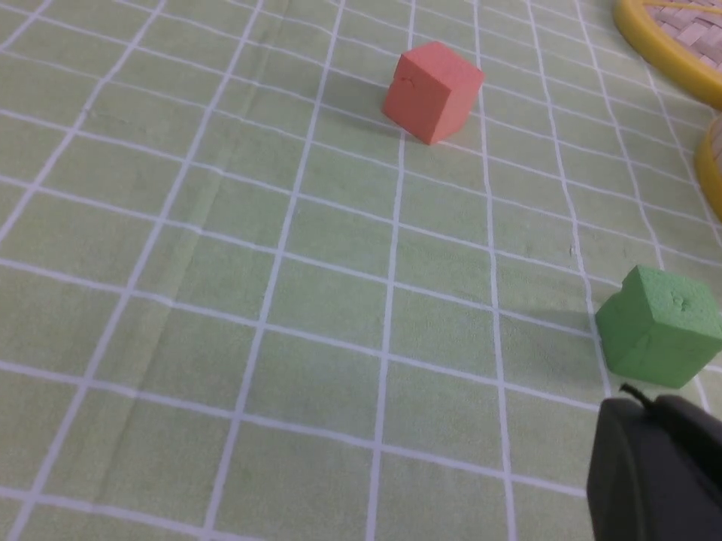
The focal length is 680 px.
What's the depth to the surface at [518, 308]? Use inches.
11.6 in
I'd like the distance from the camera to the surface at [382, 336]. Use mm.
262 mm
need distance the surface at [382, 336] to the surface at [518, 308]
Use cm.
7.0 cm
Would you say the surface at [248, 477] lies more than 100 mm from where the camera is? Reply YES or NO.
YES
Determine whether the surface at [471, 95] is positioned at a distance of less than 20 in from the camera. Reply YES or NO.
YES
